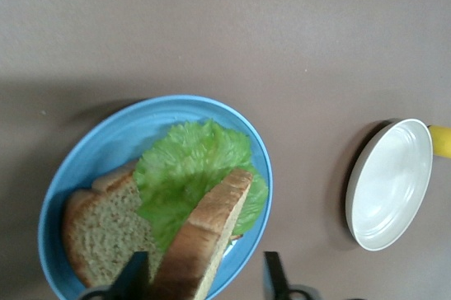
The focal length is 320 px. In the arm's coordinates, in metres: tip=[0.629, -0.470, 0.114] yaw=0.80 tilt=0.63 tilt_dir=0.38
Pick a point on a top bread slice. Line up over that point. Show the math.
Top bread slice: pixel (194, 263)
Where the gripper would land: (142, 196)
Gap right in the picture ≈ -0.014 m (as if seen from straight overhead; perspective puts the point's pixel right of the landing spot)
Gap up in the picture ≈ 0.020 m (as if seen from straight overhead; perspective puts the point's pixel below the landing spot)
Picture right, in the arm's axes = (cos(yaw), sin(yaw)) = (cos(0.80), sin(0.80)) = (0.697, 0.717)
Picture up, in the arm's axes = (-sin(yaw), cos(yaw)) = (-0.717, 0.697)
Move = gap right × picture right + gap up × picture up = -0.014 × (0.697, 0.717) + 0.020 × (-0.717, 0.697) = (-0.024, 0.004) m
Target = tip + move = (0.629, -0.470) + (-0.024, 0.004) = (0.605, -0.466) m
Distance to move = √((-0.024)² + 0.004²) = 0.024 m
Lined up before moving (within 0.02 m)? 0.024 ≥ 0.02, so no
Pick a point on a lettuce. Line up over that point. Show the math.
Lettuce: pixel (186, 180)
Where the gripper would land: (142, 196)
Gap right in the picture ≈ 0.036 m
Gap up in the picture ≈ 0.006 m
Picture right, in the arm's axes = (cos(yaw), sin(yaw)) = (cos(0.80), sin(0.80)) = (0.697, 0.717)
Picture up, in the arm's axes = (-sin(yaw), cos(yaw)) = (-0.717, 0.697)
Move = gap right × picture right + gap up × picture up = 0.036 × (0.697, 0.717) + 0.006 × (-0.717, 0.697) = (0.021, 0.030) m
Target = tip + move = (0.629, -0.470) + (0.021, 0.030) = (0.650, -0.440) m
Distance to move = √(0.021² + 0.030²) = 0.037 m
Lined up before moving (within 0.02 m)? 0.037 ≥ 0.02, so no
